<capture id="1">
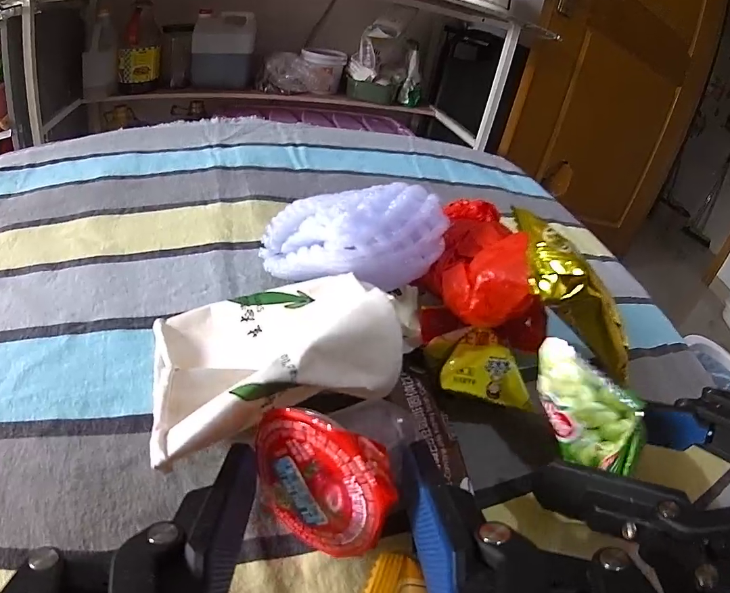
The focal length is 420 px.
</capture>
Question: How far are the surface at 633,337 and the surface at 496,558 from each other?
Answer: ~24.1 cm

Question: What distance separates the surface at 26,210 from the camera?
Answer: ~21.2 cm

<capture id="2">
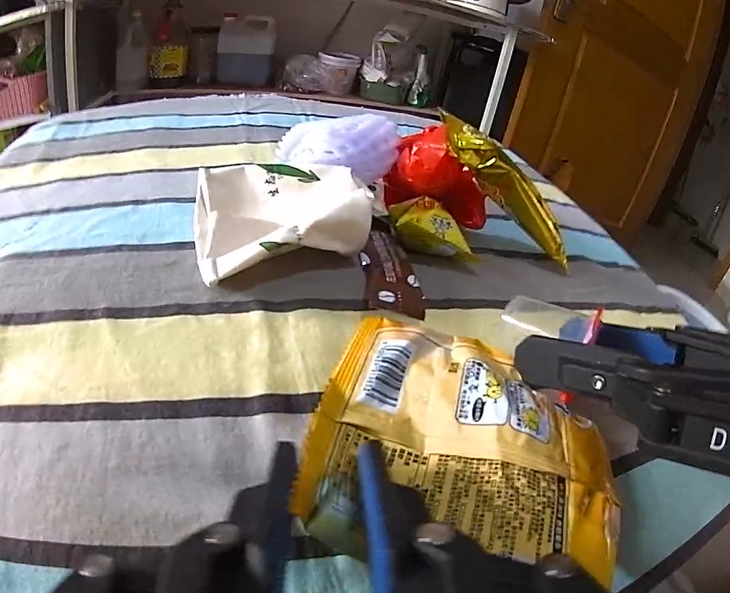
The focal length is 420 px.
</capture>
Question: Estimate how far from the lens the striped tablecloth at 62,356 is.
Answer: ~13.0 cm

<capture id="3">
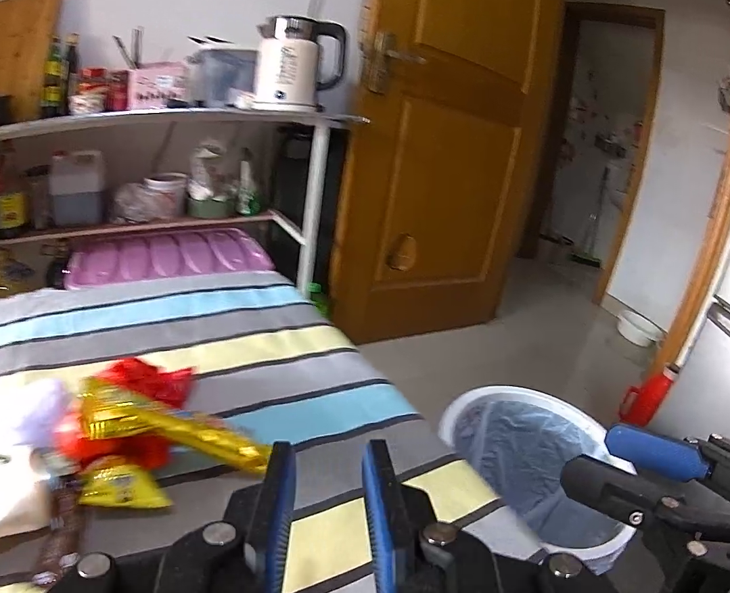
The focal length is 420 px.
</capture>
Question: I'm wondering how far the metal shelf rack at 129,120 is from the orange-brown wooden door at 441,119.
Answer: ~86.3 cm

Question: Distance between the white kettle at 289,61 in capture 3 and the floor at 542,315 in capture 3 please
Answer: ~171.1 cm

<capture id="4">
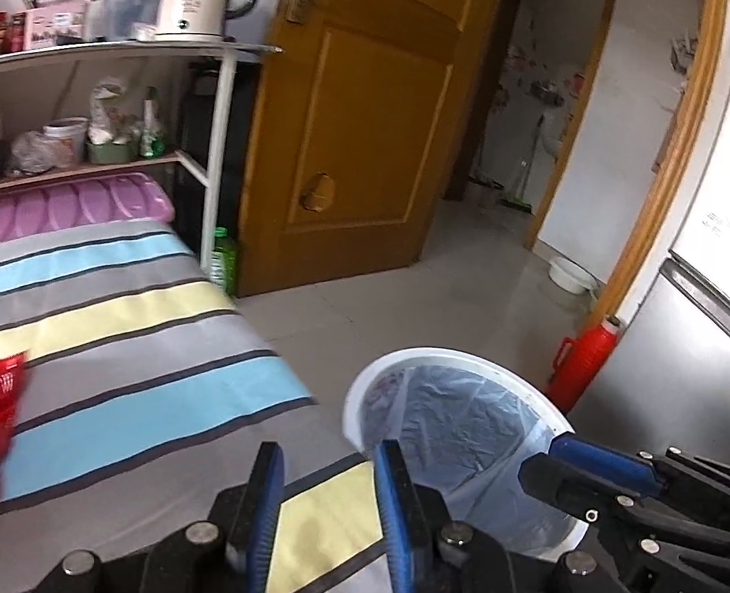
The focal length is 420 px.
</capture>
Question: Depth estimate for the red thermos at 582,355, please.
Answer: ~102.4 cm

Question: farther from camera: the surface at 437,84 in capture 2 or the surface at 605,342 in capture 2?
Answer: the surface at 437,84 in capture 2

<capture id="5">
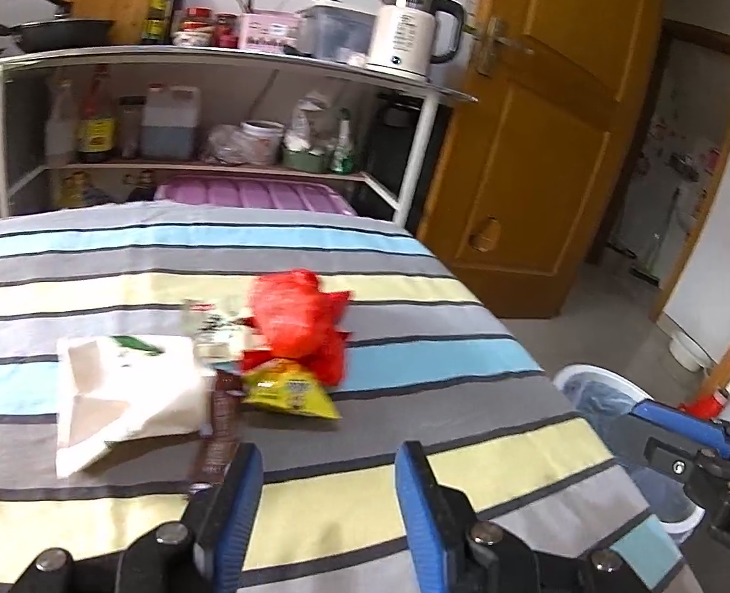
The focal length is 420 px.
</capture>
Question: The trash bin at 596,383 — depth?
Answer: ~46.8 cm

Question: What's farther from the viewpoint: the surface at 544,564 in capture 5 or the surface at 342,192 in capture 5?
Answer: the surface at 342,192 in capture 5

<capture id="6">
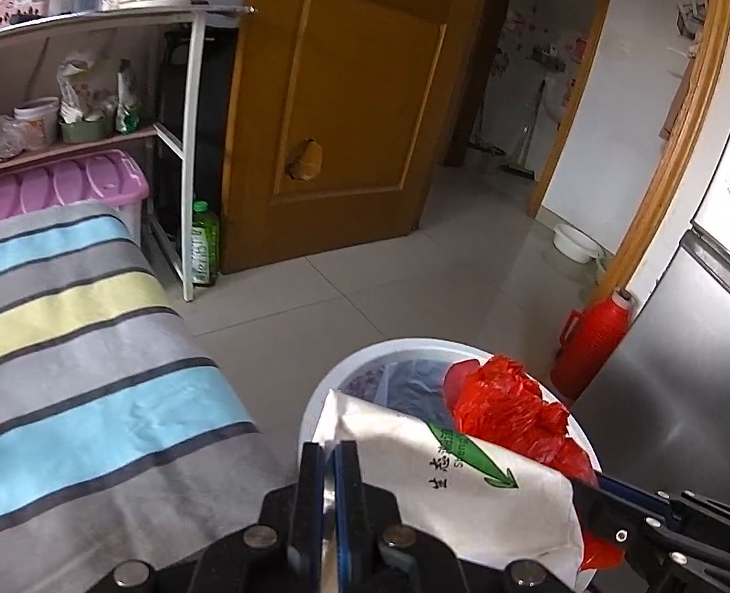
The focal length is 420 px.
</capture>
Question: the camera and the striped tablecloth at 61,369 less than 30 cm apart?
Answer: yes

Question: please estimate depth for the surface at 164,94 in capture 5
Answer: ~95.7 cm

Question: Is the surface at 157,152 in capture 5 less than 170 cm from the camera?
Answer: yes

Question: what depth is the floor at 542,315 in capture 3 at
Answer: ~200.5 cm

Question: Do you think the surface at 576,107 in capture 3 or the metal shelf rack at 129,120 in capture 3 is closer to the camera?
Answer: the metal shelf rack at 129,120 in capture 3

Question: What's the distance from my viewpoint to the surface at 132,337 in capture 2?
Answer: ~14.6 cm

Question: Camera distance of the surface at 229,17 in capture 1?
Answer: ~84.7 cm

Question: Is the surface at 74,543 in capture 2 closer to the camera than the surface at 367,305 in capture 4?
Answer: yes

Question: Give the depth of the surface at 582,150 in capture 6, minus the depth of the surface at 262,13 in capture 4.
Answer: 112.9 cm

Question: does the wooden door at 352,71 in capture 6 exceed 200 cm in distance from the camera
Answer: no

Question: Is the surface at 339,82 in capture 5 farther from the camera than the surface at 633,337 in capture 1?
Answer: yes

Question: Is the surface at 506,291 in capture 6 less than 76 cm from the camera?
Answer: no

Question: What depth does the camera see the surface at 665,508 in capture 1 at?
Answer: ~8.2 cm

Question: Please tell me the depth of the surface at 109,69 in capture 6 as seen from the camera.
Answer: ~78.2 cm

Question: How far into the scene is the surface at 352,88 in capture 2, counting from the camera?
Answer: ~115.1 cm

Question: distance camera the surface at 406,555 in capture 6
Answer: ~6.6 cm

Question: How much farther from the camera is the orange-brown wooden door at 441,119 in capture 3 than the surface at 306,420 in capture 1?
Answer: 107.6 cm

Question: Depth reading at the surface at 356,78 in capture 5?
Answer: ~90.9 cm

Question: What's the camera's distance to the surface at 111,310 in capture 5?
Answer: ~26.7 cm

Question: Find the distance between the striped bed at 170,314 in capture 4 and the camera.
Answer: ~29.2 cm

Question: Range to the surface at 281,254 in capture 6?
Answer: ~125.3 cm

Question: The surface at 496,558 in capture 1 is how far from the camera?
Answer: ~6.7 cm

